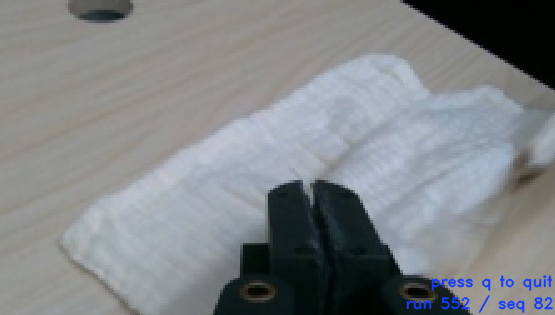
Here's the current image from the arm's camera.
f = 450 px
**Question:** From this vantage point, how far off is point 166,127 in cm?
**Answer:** It's about 28.6 centimeters away.

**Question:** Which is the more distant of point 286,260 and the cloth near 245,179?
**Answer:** Farther: the cloth near 245,179

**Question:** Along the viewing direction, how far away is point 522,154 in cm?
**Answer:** Estimated at 24.8 centimeters.

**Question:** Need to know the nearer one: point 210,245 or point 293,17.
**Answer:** Point 210,245, it seems.

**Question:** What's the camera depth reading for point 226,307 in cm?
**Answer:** I'd say 6.8 centimeters.

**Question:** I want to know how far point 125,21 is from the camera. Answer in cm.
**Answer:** Somewhere near 35.7 centimeters.

